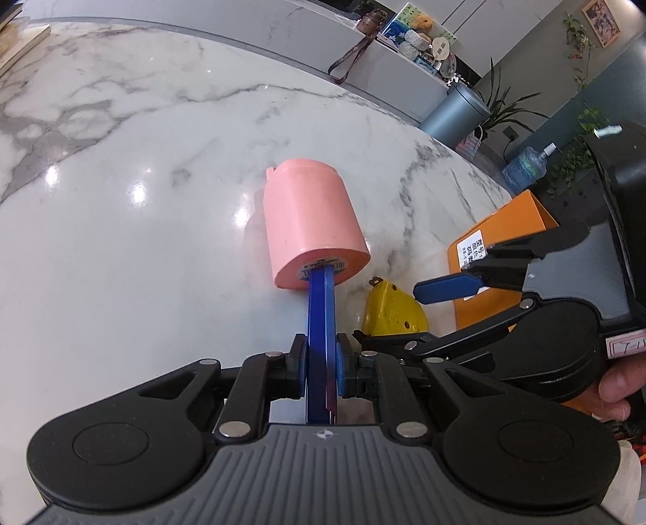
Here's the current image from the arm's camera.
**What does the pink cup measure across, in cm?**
5.5

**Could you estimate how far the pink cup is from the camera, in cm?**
16.5

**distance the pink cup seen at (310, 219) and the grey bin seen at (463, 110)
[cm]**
163.9

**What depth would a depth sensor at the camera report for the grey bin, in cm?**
134.9

